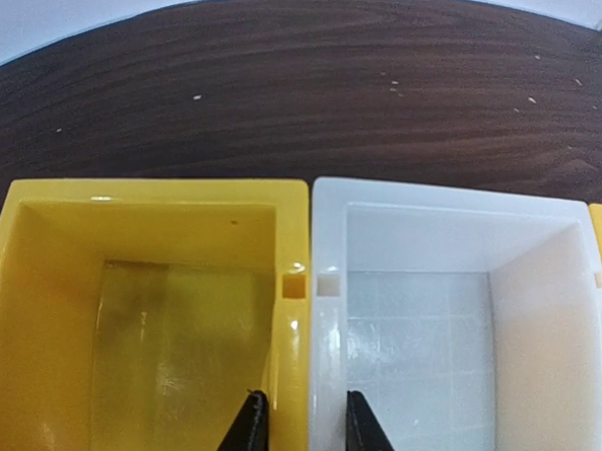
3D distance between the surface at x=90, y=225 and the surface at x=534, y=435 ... 8.8 in
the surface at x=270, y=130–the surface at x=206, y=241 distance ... 4.0 in
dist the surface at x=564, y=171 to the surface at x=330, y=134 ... 7.6 in
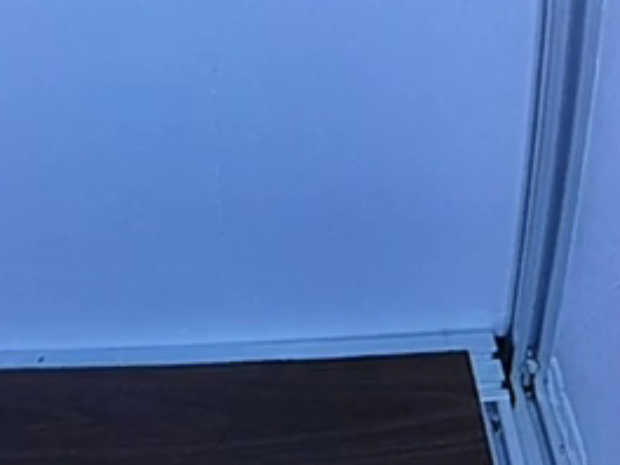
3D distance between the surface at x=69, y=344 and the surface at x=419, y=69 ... 12.7 in
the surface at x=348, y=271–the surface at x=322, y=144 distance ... 3.9 in
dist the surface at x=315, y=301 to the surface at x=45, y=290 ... 7.6 in
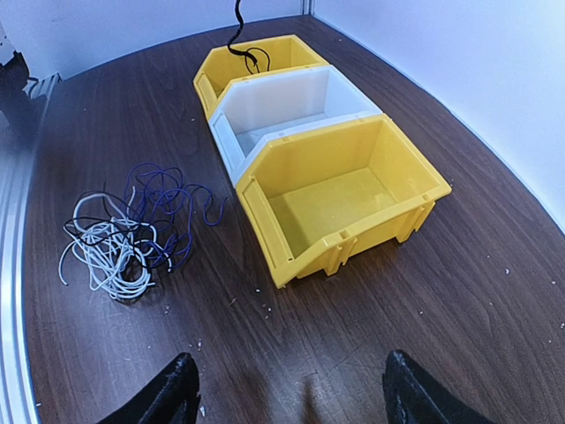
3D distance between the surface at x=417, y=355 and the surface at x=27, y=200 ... 21.2 in
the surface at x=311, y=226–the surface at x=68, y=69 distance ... 29.3 in
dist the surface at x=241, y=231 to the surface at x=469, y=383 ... 11.2 in
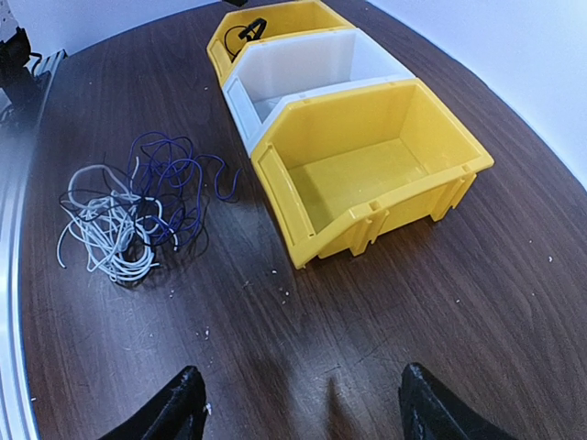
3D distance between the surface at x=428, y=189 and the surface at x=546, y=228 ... 8.0 in
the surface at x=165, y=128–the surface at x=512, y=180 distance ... 16.9 in
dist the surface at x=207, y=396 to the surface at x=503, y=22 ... 24.1 in
